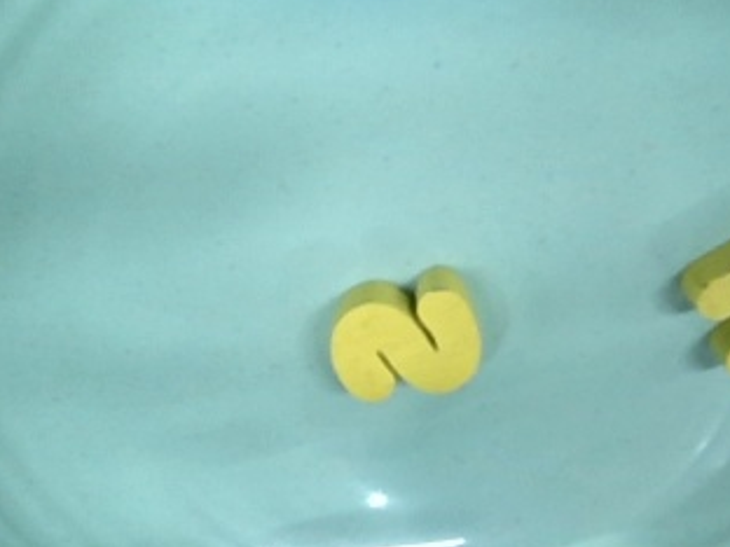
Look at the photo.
From this vantage point, how far off is the surface at (597,284)? No need to be exact.
=> 15 cm.
In the actual world, the surface at (373,541) is how far from the surface at (597,284)? No need to be exact.
=> 7 cm.
distance from camera to the surface at (1,281)? No need to be exact.
=> 15 cm.
Range to the surface at (373,541)? No need to be exact.
=> 18 cm.
